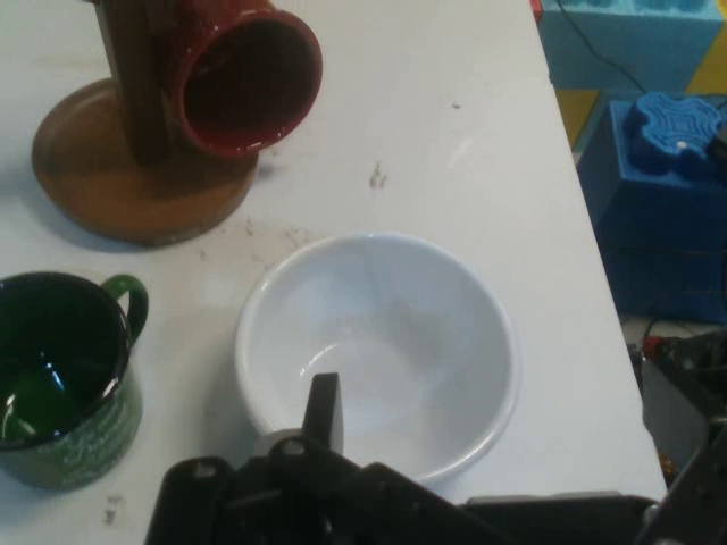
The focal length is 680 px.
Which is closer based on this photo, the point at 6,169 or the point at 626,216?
the point at 6,169

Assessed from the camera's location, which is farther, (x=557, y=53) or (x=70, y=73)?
(x=557, y=53)

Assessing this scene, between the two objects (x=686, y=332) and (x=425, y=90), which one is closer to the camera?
(x=425, y=90)

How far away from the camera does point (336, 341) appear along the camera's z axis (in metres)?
0.400

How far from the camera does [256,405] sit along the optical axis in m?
0.316

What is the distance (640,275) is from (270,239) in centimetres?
74.0

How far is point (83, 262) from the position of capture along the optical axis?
1.446ft

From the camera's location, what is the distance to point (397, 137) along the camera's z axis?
534mm

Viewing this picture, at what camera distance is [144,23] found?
1.299ft

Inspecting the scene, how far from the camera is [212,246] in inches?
18.04

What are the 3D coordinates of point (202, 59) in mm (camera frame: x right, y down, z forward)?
(-117, -154, 500)

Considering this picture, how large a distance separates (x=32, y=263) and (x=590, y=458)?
358mm

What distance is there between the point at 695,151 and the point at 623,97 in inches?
16.33

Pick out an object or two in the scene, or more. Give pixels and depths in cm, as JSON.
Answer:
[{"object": "wooden mug stand", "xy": [136, 186], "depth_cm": 46.6}, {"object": "table", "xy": [453, 136], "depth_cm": 54.1}, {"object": "white bowl", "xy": [379, 341], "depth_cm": 40.3}, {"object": "red mug", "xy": [244, 75], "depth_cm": 49.5}, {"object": "green mug", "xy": [63, 382], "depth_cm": 38.3}]

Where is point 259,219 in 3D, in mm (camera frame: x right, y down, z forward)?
(-73, -36, 475)

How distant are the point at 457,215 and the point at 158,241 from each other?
20.7 centimetres

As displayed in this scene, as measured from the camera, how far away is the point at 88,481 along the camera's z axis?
0.356 m

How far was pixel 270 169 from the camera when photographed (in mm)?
502
